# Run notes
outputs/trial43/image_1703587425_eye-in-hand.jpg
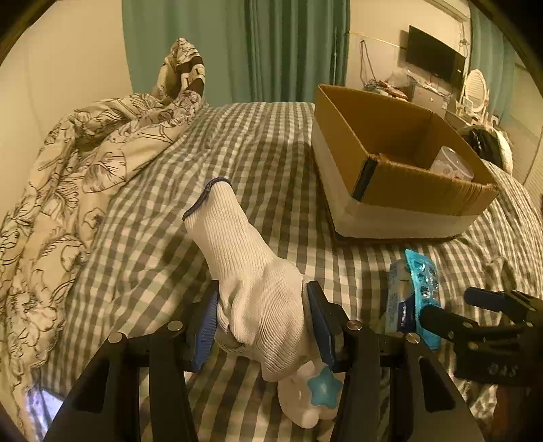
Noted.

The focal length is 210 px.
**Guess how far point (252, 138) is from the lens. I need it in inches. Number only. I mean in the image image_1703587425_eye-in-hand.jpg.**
12.8

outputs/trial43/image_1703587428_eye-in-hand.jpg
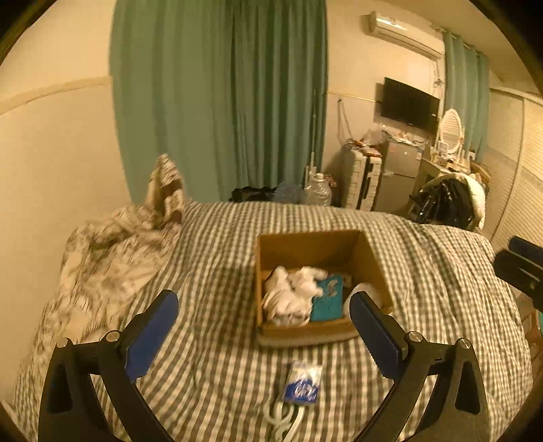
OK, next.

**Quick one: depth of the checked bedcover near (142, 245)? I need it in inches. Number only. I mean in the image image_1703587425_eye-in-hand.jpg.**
6.7

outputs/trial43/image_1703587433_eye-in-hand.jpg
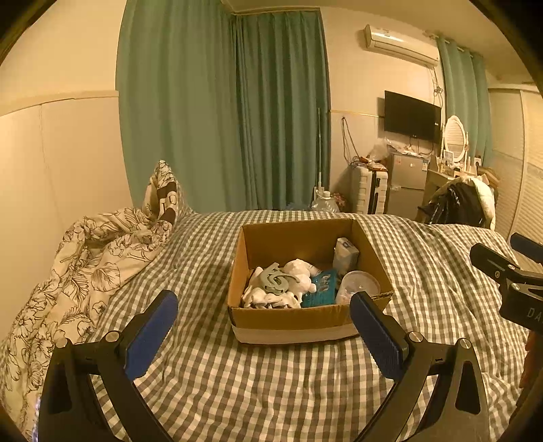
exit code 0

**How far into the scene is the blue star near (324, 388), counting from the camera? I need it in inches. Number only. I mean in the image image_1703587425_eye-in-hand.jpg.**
3.8

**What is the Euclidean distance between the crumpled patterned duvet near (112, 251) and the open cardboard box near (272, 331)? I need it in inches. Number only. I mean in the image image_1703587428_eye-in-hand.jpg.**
16.7

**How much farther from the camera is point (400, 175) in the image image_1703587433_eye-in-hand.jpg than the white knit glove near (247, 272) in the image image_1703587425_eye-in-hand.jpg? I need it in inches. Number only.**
55.6

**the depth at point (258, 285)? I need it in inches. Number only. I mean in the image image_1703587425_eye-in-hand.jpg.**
4.3

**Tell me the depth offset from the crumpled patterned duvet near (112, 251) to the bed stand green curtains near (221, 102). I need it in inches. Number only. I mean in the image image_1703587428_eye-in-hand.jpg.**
42.5

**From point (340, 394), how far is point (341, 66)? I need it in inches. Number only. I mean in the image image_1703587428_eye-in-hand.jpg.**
92.4

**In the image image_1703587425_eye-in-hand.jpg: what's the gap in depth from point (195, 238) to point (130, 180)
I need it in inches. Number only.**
4.2

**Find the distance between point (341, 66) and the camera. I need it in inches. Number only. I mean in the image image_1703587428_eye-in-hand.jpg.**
57.5

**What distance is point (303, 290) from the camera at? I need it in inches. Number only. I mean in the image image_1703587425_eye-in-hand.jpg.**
4.4

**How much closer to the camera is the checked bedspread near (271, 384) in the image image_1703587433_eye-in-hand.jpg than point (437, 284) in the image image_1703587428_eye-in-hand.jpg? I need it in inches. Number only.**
6.4

